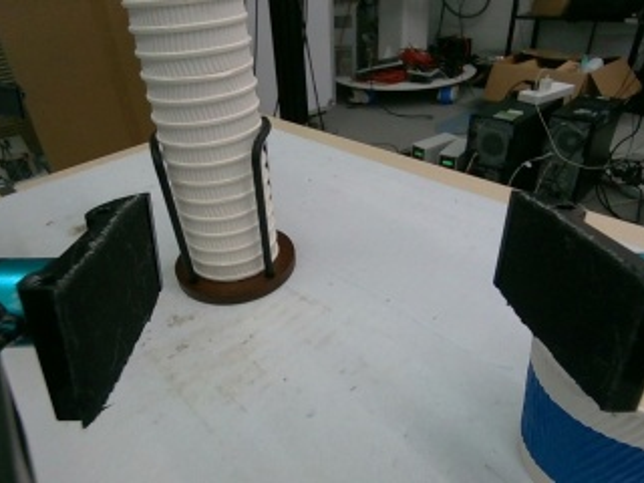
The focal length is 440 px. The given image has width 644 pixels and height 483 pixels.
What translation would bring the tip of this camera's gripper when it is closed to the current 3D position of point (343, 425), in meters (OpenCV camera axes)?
(0.010, 0.101, 0.143)

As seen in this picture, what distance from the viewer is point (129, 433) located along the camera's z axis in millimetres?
254

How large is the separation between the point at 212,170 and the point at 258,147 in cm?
3.6

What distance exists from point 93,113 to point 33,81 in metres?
0.236

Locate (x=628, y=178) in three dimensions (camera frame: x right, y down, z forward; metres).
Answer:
(1.249, -0.260, 1.860)

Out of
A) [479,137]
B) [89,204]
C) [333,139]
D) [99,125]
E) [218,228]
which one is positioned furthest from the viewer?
[99,125]

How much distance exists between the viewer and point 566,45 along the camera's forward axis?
3035 millimetres

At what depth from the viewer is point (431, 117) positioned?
270.0 cm

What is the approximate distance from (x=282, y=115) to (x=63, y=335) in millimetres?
1585

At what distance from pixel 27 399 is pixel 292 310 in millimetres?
190

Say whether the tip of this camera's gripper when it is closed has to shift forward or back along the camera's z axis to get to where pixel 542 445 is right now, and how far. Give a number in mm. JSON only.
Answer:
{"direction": "forward", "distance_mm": 96}

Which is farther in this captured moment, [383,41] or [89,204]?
[383,41]

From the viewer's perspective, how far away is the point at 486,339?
1.015ft

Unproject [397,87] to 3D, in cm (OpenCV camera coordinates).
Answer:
(47.8, -99.0, 284.1)

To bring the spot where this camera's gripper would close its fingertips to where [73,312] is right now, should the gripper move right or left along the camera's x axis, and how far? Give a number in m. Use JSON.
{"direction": "left", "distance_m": 0.040}

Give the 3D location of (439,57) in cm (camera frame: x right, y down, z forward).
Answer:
(79.5, -125.6, 302.6)

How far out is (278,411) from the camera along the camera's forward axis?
10.42 inches

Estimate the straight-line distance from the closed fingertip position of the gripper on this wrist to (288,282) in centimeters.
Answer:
26.0

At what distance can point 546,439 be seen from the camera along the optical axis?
204mm

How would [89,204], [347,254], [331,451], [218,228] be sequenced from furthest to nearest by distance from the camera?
[89,204]
[347,254]
[218,228]
[331,451]

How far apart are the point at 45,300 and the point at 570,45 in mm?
3653

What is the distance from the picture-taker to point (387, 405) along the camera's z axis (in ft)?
0.875

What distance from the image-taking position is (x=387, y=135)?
2.485 metres

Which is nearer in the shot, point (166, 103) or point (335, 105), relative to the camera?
point (166, 103)

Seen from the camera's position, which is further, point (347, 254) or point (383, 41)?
point (383, 41)

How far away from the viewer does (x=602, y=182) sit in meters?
1.851
